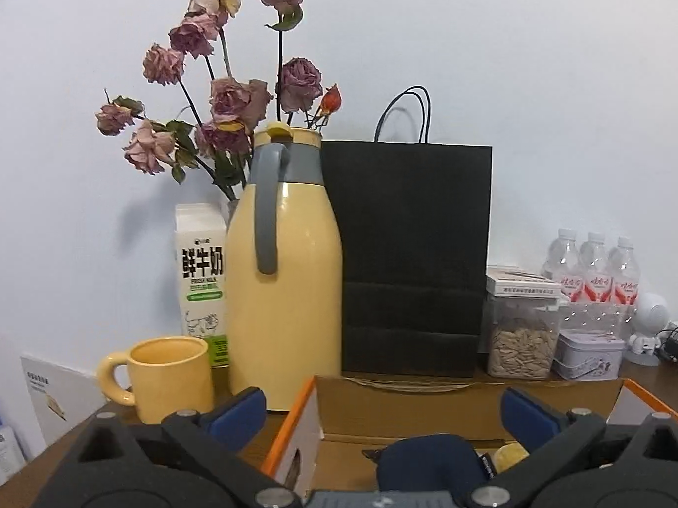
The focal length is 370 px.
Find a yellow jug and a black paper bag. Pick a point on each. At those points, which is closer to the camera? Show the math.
Yellow jug: at (283, 237), depth ≈ 35.4 cm
Black paper bag: at (412, 208), depth ≈ 49.0 cm
Depths: 35.4 < 49.0
Closer: yellow jug
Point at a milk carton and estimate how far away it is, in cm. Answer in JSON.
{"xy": [201, 231], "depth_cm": 44.4}
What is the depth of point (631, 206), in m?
0.567
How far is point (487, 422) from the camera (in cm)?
33.5
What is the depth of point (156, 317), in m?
0.650
